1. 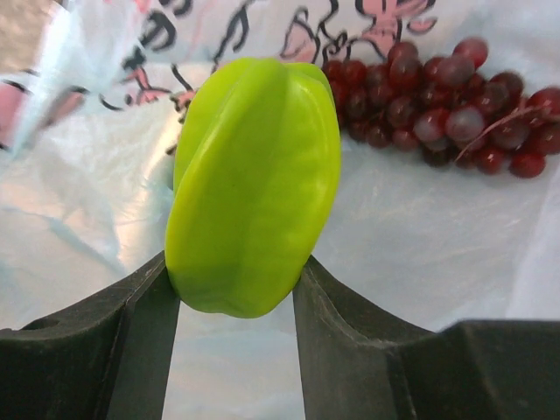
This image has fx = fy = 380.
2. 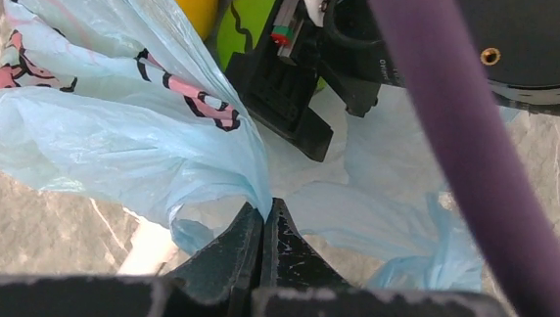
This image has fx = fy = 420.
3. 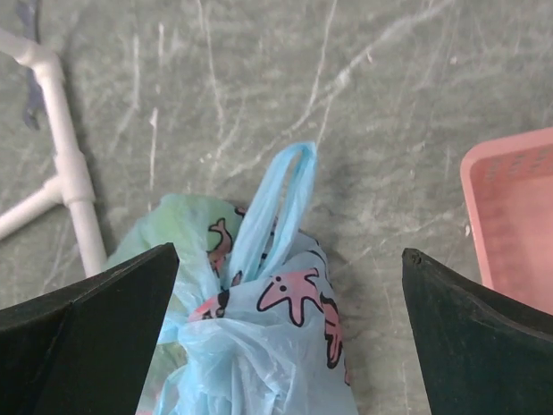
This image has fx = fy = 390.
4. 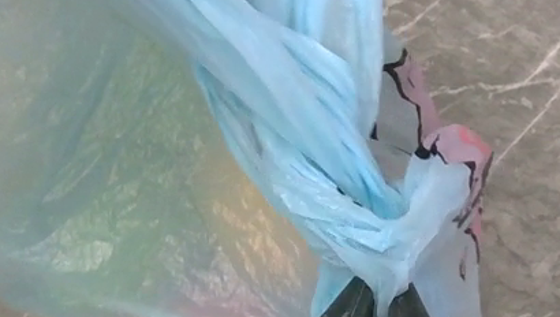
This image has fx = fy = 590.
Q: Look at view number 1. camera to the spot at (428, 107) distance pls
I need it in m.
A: about 0.254 metres
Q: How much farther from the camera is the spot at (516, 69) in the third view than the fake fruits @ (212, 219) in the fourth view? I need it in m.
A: 0.084 metres
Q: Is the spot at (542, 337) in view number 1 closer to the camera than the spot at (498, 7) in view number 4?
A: yes
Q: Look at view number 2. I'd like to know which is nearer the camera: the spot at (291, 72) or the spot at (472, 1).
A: the spot at (472, 1)
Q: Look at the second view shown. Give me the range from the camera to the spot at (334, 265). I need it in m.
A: about 0.338 metres
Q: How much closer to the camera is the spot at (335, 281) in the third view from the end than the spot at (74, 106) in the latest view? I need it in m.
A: 0.158 metres
